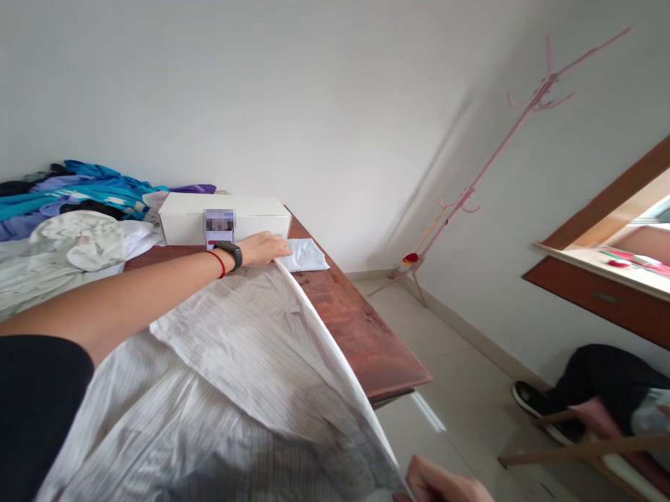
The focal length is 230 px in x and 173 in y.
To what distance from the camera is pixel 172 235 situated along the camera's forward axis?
0.53 m

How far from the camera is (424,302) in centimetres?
171.4

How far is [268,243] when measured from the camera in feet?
1.42

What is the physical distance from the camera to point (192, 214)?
1.680 feet

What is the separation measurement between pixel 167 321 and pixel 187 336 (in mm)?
60

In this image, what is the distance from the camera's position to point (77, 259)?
1.173 ft

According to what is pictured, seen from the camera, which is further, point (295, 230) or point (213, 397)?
point (295, 230)

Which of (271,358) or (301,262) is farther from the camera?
(301,262)

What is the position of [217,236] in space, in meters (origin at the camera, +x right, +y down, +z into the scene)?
(-0.303, -0.050, 0.538)

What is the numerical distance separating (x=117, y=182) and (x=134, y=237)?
0.35 meters

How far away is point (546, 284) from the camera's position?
1201 millimetres

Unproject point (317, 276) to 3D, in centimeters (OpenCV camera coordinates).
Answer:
(-4.8, 8.5, 57.9)

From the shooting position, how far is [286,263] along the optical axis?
56.0 cm

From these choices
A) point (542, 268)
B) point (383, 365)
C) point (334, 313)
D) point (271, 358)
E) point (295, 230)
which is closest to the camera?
point (271, 358)

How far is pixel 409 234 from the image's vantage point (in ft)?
5.21

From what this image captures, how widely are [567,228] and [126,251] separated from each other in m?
1.62

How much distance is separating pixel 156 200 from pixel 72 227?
214 millimetres

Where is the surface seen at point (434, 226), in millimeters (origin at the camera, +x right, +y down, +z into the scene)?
(552, -188, 1409)

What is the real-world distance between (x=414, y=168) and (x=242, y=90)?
95.9 centimetres

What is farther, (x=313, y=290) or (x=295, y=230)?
(x=295, y=230)

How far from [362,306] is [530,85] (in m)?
1.43

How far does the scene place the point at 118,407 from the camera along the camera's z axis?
0.766 feet

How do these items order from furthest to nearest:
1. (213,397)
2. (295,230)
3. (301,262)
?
(295,230), (301,262), (213,397)
